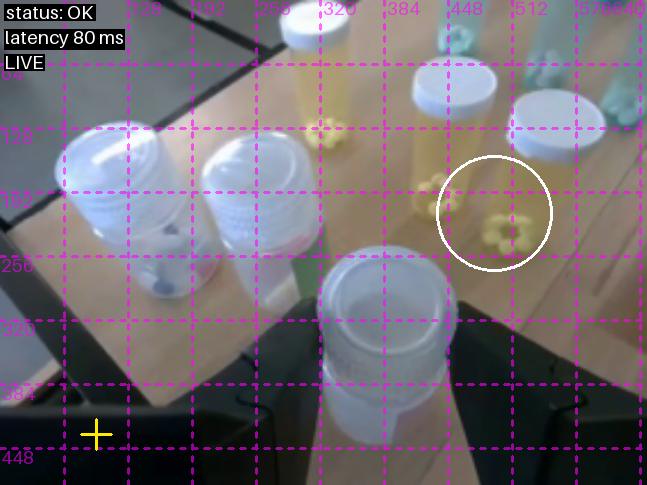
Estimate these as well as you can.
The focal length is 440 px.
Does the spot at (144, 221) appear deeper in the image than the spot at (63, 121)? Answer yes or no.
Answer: No
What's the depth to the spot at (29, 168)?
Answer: 177.1 centimetres
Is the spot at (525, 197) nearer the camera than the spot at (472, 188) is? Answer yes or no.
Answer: Yes
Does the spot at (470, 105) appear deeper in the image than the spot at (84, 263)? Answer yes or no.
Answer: No
